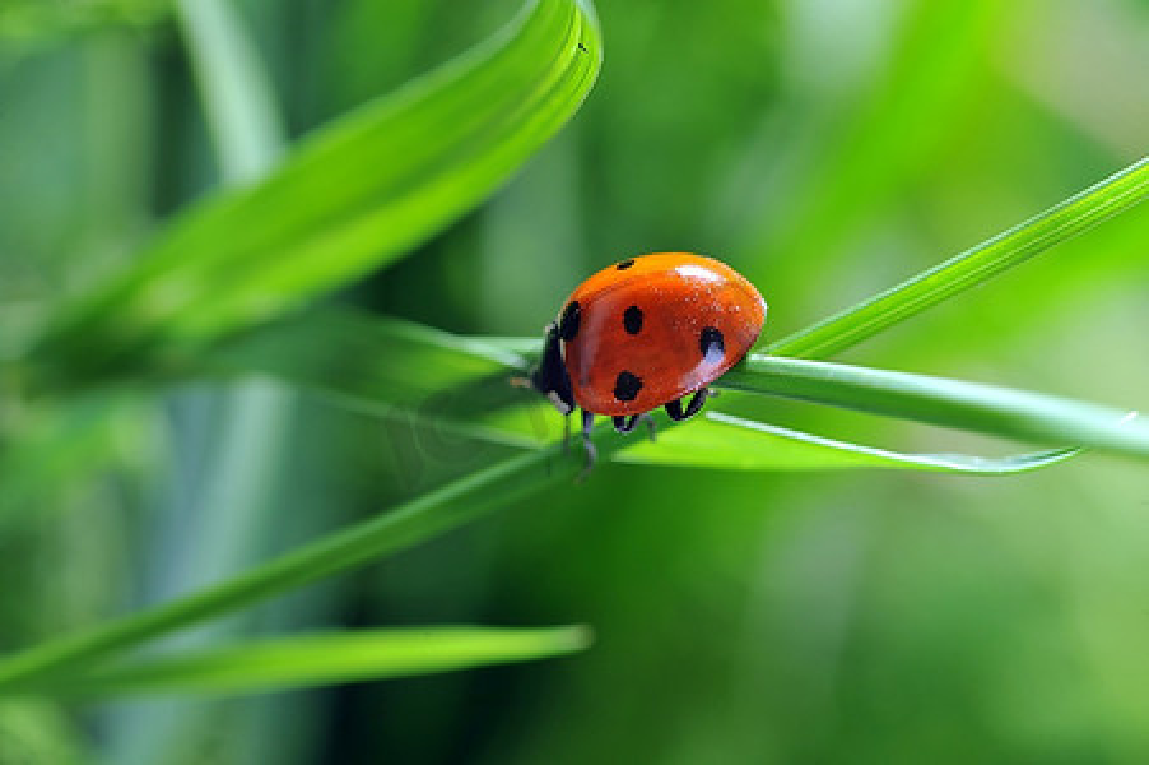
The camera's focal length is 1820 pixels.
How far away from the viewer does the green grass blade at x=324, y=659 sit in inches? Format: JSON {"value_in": 2.1}
